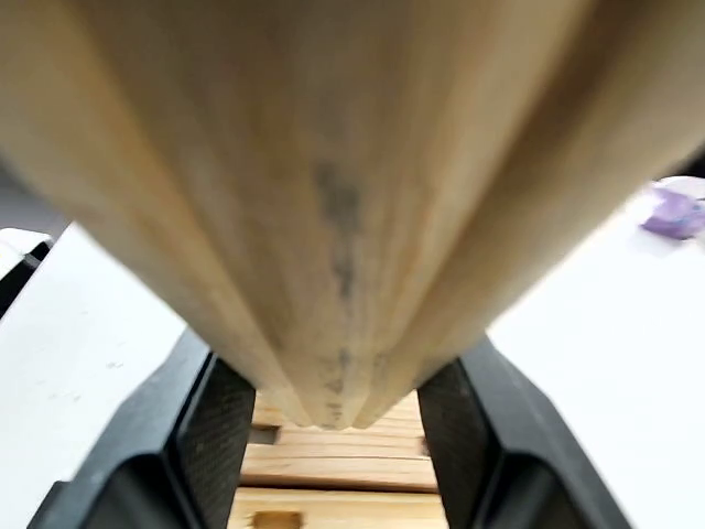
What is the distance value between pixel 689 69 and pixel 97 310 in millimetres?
347

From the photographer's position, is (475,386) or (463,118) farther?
(475,386)

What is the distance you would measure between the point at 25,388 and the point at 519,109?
0.320 meters

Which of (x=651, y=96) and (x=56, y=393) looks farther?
(x=56, y=393)

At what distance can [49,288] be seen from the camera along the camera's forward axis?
0.926ft

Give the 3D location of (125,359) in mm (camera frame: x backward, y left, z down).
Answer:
(-255, 169, 58)

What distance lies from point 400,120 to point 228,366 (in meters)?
0.059

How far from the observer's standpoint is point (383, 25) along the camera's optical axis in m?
0.029

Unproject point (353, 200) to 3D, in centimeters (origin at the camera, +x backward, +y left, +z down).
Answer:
(-3.9, -0.1, -1.0)

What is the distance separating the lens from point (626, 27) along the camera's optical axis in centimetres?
2.9

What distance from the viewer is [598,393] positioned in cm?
32.6

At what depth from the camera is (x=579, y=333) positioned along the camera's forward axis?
38.2 cm

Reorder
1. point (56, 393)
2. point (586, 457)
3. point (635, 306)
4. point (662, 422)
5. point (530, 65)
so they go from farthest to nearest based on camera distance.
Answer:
point (635, 306)
point (662, 422)
point (56, 393)
point (586, 457)
point (530, 65)

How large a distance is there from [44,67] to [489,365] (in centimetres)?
7.5

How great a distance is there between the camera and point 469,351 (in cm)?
6.8

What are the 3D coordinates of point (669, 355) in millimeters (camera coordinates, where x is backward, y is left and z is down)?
(-387, -375, 83)

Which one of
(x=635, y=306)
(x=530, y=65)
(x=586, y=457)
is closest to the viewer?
(x=530, y=65)

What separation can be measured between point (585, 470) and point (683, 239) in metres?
0.842

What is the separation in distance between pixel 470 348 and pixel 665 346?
1.599ft

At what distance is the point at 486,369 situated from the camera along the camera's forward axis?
65mm

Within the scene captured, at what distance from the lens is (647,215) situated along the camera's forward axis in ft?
1.998

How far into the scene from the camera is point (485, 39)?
0.028 meters
